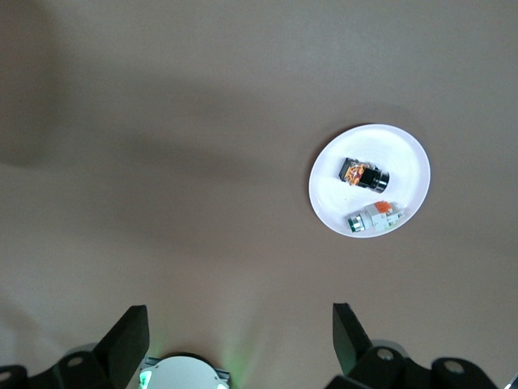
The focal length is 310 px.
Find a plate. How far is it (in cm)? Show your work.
Pixel: (384, 145)
Endpoints: (325, 224), (413, 137)
Size in pixels = sqrt((413 - 325)^2 + (224 - 137)^2) = 124 px
Real size ≈ 18.6 cm
Distance = focal length * real size / size in pixels = 310 * 18.6 / 124 = 46.5 cm
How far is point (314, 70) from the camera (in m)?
0.43
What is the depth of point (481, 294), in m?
0.57
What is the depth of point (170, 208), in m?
0.52
